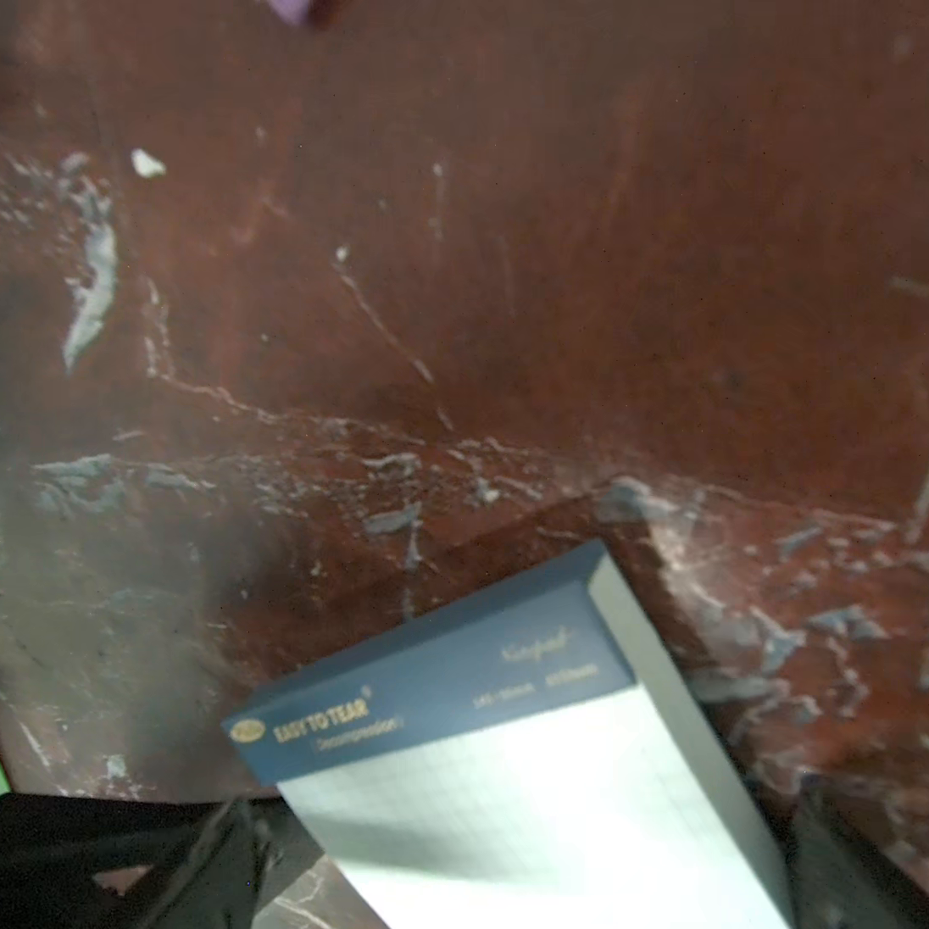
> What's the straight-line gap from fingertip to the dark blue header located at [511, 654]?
The dark blue header located at [511, 654] is 3.3 cm away.
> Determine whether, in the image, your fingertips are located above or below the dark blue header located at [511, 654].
In the image, the fingertips are below the dark blue header located at [511, 654].
